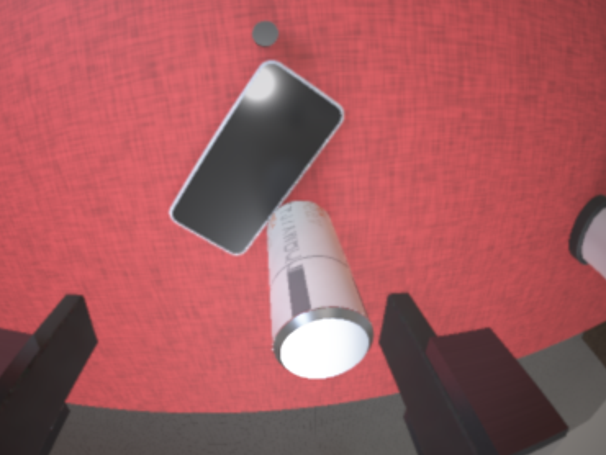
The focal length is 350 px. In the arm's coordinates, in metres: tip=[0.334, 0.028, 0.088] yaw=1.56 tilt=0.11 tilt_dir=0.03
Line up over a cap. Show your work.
Cap: pixel (264, 33)
Spot straight below the gripper: (247, 161)
Gap right in the image: about 0.013 m
Gap up in the image: about 0.090 m
Image right, in the arm's axes = (cos(yaw), sin(yaw)) = (cos(1.56), sin(1.56)) = (0.011, 1.000)
Image up, in the arm's axes = (-sin(yaw), cos(yaw)) = (-1.000, 0.011)
Move = gap right * image right + gap up * image up = 0.013 * (0.011, 1.000) + 0.090 * (-1.000, 0.011) = (-0.090, 0.014) m
Goal = tip + move = (0.334, 0.028) + (-0.090, 0.014) = (0.244, 0.042) m
Length of the move = sqrt((-0.090)^2 + 0.014^2) = 0.091 m
Lined up already (within 0.02 m)? 0.091 >= 0.02, so no
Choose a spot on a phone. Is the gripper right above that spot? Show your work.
Phone: pixel (256, 157)
Spot straight below the gripper: (247, 161)
Gap right in the image: about 0.006 m
Gap up in the image: about 0.003 m
Image right, in the arm's axes = (cos(yaw), sin(yaw)) = (cos(1.56), sin(1.56)) = (0.011, 1.000)
Image up, in the arm's axes = (-sin(yaw), cos(yaw)) = (-1.000, 0.011)
Move = gap right * image right + gap up * image up = 0.006 * (0.011, 1.000) + 0.003 * (-1.000, 0.011) = (-0.003, 0.006) m
Goal = tip + move = (0.334, 0.028) + (-0.003, 0.006) = (0.331, 0.034) m
Length of the move = sqrt((-0.003)^2 + 0.006^2) = 0.007 m
Lined up (within 0.02 m)? 0.007 < 0.02, so yes
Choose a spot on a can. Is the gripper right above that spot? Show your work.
Can: pixel (313, 295)
Spot straight below the gripper: (247, 161)
Gap right in the image: about 0.034 m
Gap up in the image: about -0.035 m
Image right, in the arm's axes = (cos(yaw), sin(yaw)) = (cos(1.56), sin(1.56)) = (0.011, 1.000)
Image up, in the arm's axes = (-sin(yaw), cos(yaw)) = (-1.000, 0.011)
Move = gap right * image right + gap up * image up = 0.034 * (0.011, 1.000) + (-0.035) * (-1.000, 0.011) = (0.035, 0.034) m
Goal = tip + move = (0.334, 0.028) + (0.035, 0.034) = (0.369, 0.062) m
Length of the move = sqrt(0.035^2 + 0.034^2) = 0.049 m
Lined up (within 0.02 m)? 0.049 >= 0.02, so no
